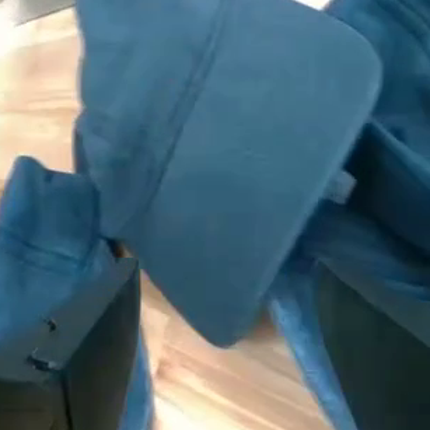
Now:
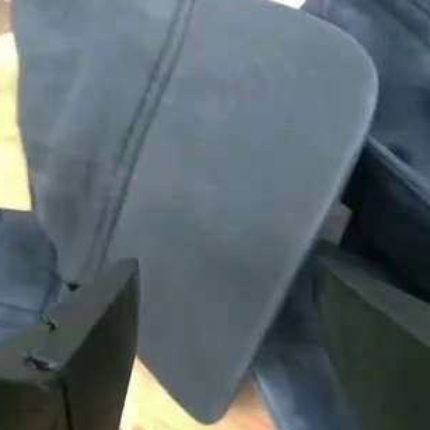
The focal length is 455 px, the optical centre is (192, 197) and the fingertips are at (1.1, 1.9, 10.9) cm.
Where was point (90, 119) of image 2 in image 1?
[144, 96]
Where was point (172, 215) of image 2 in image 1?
[207, 176]
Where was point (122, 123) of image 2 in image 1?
[171, 100]
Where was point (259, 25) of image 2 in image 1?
[291, 25]
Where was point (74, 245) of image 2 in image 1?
[128, 197]
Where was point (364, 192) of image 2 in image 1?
[366, 160]
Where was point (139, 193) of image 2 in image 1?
[181, 158]
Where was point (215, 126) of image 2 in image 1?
[250, 105]
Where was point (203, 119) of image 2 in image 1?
[241, 99]
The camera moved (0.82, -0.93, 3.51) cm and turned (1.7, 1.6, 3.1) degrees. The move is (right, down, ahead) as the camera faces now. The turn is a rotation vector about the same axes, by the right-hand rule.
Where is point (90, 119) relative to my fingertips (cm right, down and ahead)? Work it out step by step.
Match in image 1: (144, 96)
Lens distortion: small
With the camera's turn undone = (144, 96) rotated by (-1.7, -1.6, -3.1) degrees = (126, 113)
Parallax in x = 126 - 90 = 36 px
Pixels from centre = 126 - 192 = -66 px
Depth = (focal length * move right - pixels from centre * move ahead) / parallax = (455 * 0.82 - (-66) * 3.51) / 36 = (373.1 - (-231.66)) / 36 = 604.76 / 36 = 16.8 cm
Right of the camera = (x - centre x) * depth / focal length = (90 - 192) * 16.8 / 455 = -3.8 cm
Down from the camera = (y - centre y) * depth / focal length = (119 - 197) * 16.8 / 455 = -2.9 cm
Offset = (right, down, depth) - fingertips = (-3.8, -2.9, 16.8) - (1.1, 1.9, 10.9) = (-4.9, -4.8, 5.9) cm
Would closing now pinch that exact spot? no
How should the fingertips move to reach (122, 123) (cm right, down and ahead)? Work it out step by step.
Match in image 1: (171, 100)
Lens distortion: small
With the camera's turn undone = (171, 100) rotated by (-1.7, -1.6, -3.1) degrees = (154, 115)
Parallax in x = 154 - 122 = 32 px
Pixels from centre = 154 - 192 = -38 px
Depth = (focal length * move right - pixels from centre * move ahead) / parallax = (455 * 0.82 - (-38) * 3.51) / 32 = (373.1 - (-133.38)) / 32 = 506.48 / 32 = 15.8 cm
Right of the camera = (x - centre x) * depth / focal length = (122 - 192) * 15.8 / 455 = -2.4 cm
Down from the camera = (y - centre y) * depth / focal length = (123 - 197) * 15.8 / 455 = -2.6 cm
Offset = (right, down, depth) - fingertips = (-2.4, -2.6, 15.8) - (1.1, 1.9, 10.9) = (-3.5, -4.5, 4.9) cm
Would closing now pinch that exact spot? no
